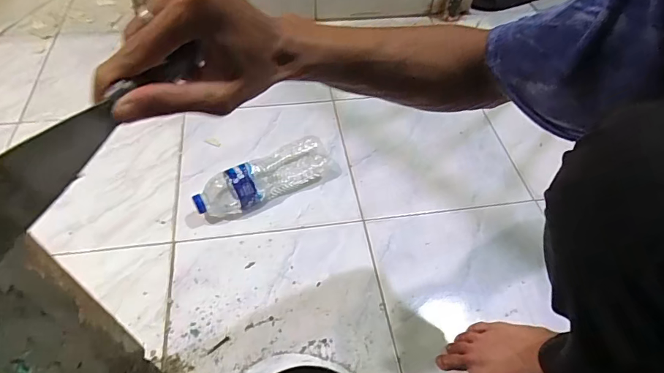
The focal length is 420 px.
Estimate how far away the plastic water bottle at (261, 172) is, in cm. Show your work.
Opposite edges: (195, 208), (327, 151)
Real size ≈ 23.9 cm
Size in the image = √((327 - 195)² + (208 - 151)²) = 144 px
Distance = focal length · real size / size in the image = 420 · 23.9 / 144 = 69.7 cm
